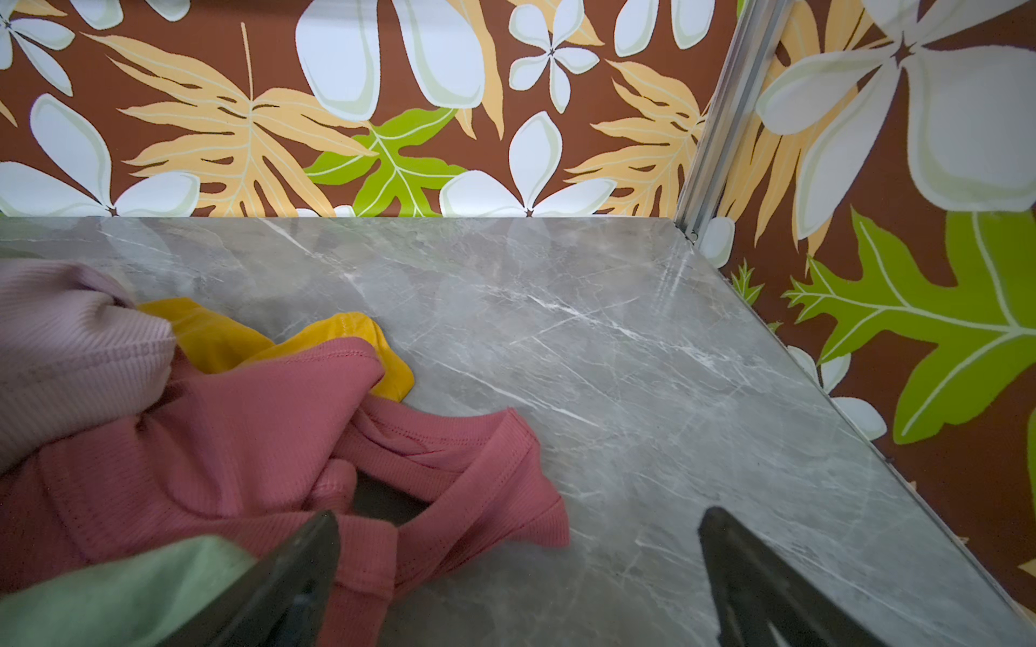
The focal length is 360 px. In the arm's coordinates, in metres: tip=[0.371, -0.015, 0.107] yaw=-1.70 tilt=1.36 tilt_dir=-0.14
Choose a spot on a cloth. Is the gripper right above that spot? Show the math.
Cloth: pixel (221, 344)
Where the gripper would land: (504, 638)
Offset right in the picture: about -0.177 m
Offset up in the picture: about 0.126 m
Picture right, in the arm's axes = (cos(yaw), sin(yaw)) = (cos(-1.70), sin(-1.70)) = (-0.129, -0.992)
Picture up, in the arm's axes = (-sin(yaw), cos(yaw)) = (0.992, -0.129)
Move = offset right * picture right + offset up * picture up = -0.177 * (-0.129, -0.992) + 0.126 * (0.992, -0.129) = (0.148, 0.159) m
Goal = tip + move = (0.371, -0.015) + (0.148, 0.159) = (0.519, 0.144) m
Distance to move = sqrt(0.148^2 + 0.159^2) = 0.217 m
Lined up (within 0.02 m)? 0.217 >= 0.02, so no
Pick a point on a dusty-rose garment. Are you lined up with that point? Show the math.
Dusty-rose garment: pixel (250, 448)
Where the gripper would land: (504, 638)
Offset right in the picture: about -0.097 m
Offset up in the picture: about 0.037 m
Picture right, in the arm's axes = (cos(yaw), sin(yaw)) = (cos(-1.70), sin(-1.70)) = (-0.129, -0.992)
Picture up, in the arm's axes = (-sin(yaw), cos(yaw)) = (0.992, -0.129)
Move = offset right * picture right + offset up * picture up = -0.097 * (-0.129, -0.992) + 0.037 * (0.992, -0.129) = (0.049, 0.091) m
Goal = tip + move = (0.371, -0.015) + (0.049, 0.091) = (0.420, 0.076) m
Distance to move = sqrt(0.049^2 + 0.091^2) = 0.103 m
Lined up (within 0.02 m)? 0.103 >= 0.02, so no
